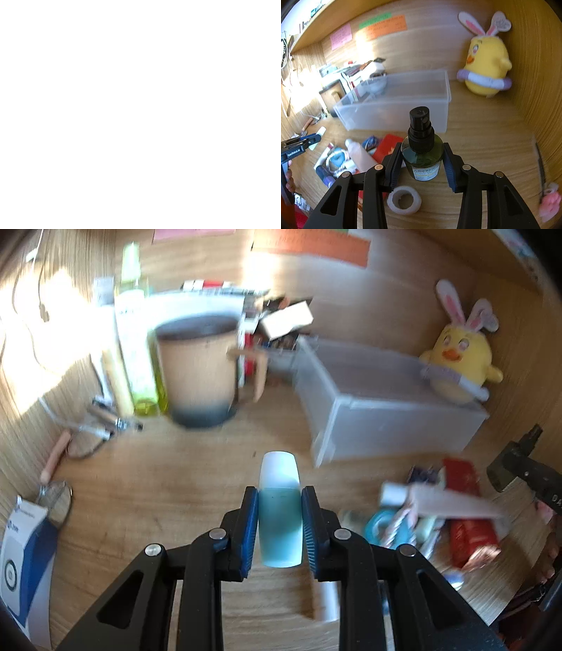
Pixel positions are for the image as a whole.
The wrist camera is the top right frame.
How much distance separates the camera from the red packet seen at 387,147? Use mm. Answer: about 172 mm
How much distance separates the camera from the dark spray bottle seen at 422,152? Use mm. Answer: about 91 mm
How much distance separates the camera from point 498,175? Use mm. Answer: about 59 mm
How much distance separates the camera from point 516,120? Use mm. Answer: about 199 mm
How much distance separates the camera from point 377,59? Use mm. Answer: about 359 mm
How much distance separates the camera from point 352,118? Use mm. Answer: about 227 mm
